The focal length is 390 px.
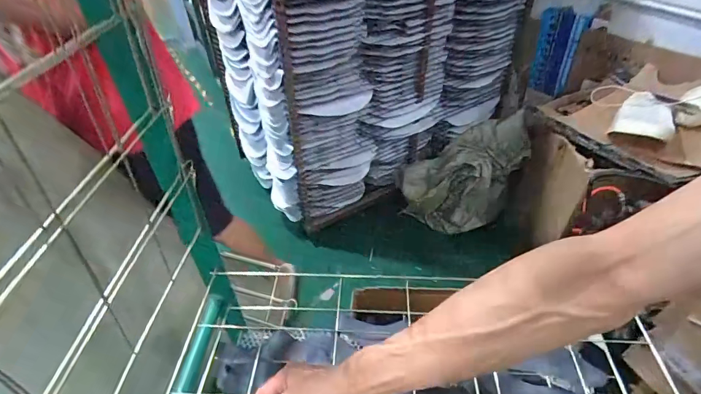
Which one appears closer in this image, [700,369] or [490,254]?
[700,369]

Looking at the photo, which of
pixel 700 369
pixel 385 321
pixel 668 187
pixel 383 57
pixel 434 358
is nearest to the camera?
pixel 434 358

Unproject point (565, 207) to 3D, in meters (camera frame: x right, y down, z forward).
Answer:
(0.951, 0.048, 1.735)

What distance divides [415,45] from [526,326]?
1.370 m

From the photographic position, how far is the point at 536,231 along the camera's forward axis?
1.847 meters

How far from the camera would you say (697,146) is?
126.2cm

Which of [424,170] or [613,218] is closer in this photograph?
[613,218]

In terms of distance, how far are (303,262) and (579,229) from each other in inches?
42.32

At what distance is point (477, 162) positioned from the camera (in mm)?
1573

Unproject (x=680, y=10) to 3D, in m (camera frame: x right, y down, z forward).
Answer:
(1.265, -0.717, 1.504)

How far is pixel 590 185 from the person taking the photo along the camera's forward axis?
1.227 m

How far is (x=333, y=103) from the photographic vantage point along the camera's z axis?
146.1 centimetres

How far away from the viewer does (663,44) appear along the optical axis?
1621mm

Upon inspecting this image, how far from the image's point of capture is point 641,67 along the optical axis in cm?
167.9

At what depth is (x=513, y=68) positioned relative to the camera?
1891 millimetres

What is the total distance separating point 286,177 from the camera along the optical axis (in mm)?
1594

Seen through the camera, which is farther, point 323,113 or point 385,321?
point 323,113

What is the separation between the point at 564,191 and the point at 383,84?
2.919ft

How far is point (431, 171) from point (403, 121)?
264mm

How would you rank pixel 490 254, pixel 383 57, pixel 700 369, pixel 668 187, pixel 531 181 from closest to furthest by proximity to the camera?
pixel 700 369, pixel 668 187, pixel 383 57, pixel 531 181, pixel 490 254

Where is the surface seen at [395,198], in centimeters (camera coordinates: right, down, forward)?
(21.8, 0.8, 192.2)

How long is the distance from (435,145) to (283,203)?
0.804 meters

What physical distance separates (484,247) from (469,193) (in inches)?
15.37
